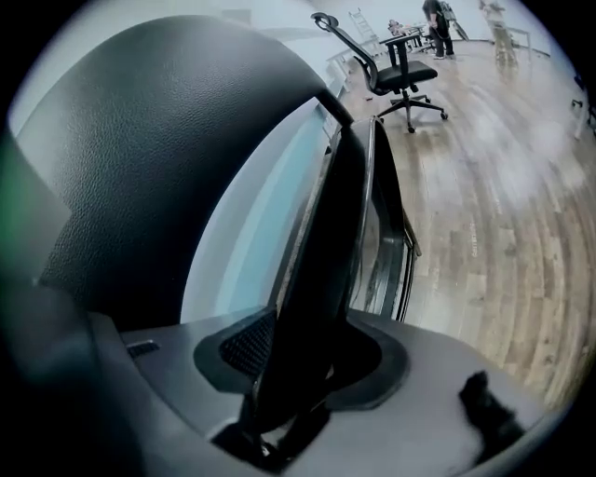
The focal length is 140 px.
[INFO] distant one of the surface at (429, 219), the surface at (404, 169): surface at (404, 169)
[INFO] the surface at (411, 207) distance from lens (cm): 70.4
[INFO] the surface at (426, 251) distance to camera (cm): 57.8
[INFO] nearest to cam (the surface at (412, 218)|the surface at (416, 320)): surface at (416, 320)
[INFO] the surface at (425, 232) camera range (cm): 61.0
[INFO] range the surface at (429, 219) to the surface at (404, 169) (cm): 43.2
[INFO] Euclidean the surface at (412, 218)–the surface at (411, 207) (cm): 7.7
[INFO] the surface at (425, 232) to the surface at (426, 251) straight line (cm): 10.5
